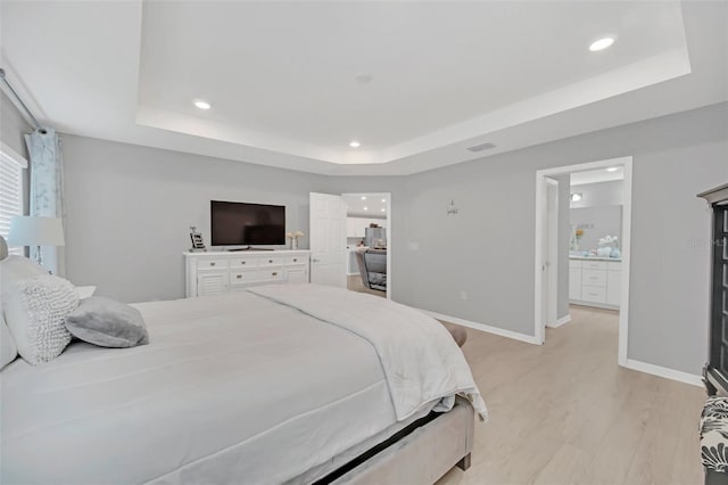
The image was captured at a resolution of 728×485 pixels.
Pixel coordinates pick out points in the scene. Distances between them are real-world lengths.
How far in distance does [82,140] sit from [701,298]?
646 cm

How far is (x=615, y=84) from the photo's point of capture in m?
2.58

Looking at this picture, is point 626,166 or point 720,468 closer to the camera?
point 720,468

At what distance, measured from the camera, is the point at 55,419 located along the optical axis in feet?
2.90

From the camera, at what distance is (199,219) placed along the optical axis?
4.29m

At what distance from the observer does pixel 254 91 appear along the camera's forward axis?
2973mm

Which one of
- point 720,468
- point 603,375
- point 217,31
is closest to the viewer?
point 720,468

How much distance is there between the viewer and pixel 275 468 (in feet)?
3.52

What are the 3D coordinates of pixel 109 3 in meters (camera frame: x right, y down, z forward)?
(-1.28, -1.20, 1.58)

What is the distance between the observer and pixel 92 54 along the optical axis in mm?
1990

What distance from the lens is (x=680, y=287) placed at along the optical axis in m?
2.88

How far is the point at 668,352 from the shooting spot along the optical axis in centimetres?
294

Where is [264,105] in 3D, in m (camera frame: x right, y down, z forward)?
(-1.04, -1.43, 3.27)

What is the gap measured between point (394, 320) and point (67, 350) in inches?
59.8

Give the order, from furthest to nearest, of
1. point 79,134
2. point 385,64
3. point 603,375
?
point 79,134 > point 603,375 > point 385,64

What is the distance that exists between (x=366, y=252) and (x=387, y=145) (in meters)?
3.27

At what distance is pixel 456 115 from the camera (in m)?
3.52

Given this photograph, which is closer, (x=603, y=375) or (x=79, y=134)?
(x=603, y=375)

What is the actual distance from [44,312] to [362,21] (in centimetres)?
226

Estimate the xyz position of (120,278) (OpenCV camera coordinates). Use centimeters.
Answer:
(-295, 43, 378)

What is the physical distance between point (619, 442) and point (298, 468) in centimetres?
213

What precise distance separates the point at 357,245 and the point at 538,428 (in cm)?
987

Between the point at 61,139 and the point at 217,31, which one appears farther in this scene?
the point at 61,139
